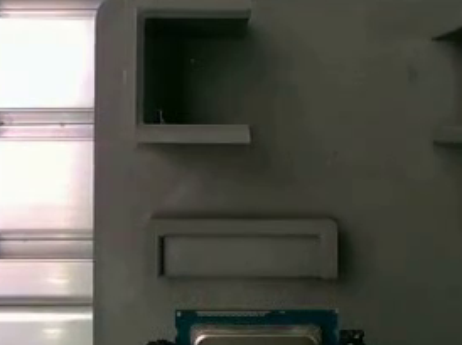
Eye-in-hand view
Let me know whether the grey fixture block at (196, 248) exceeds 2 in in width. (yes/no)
No
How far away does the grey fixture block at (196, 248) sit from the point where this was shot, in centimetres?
Somewhere near 20.3 cm.
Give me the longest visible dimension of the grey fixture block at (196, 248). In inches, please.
About 2.2 in.
